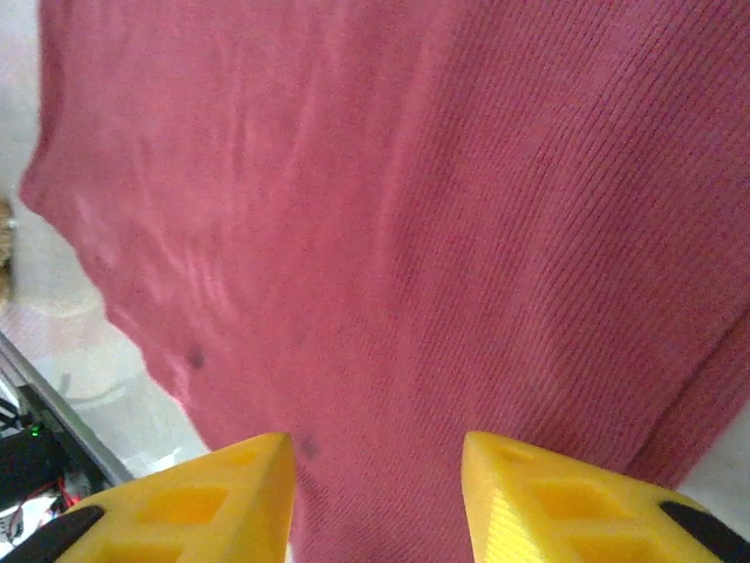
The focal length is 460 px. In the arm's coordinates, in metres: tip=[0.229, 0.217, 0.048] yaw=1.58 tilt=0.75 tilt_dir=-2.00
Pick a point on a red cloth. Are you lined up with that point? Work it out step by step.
Red cloth: at (379, 229)
Where the gripper would land if it went straight down: (467, 397)
Error right in the picture ≈ -0.028 m
Error up in the picture ≈ 0.043 m
Picture right, in the arm's axes = (cos(yaw), sin(yaw)) = (cos(1.58), sin(1.58)) = (-0.009, 1.000)
Picture up, in the arm's axes = (-sin(yaw), cos(yaw)) = (-1.000, -0.009)
Move = error right · picture right + error up · picture up = -0.028 · (-0.009, 1.000) + 0.043 · (-1.000, -0.009) = (-0.043, -0.028) m
Target = tip + move = (0.229, 0.217) + (-0.043, -0.028) = (0.186, 0.189) m
Distance to move = √((-0.043)² + (-0.028)²) = 0.051 m
Lined up (within 0.02 m)? 0.051 ≥ 0.02, so no
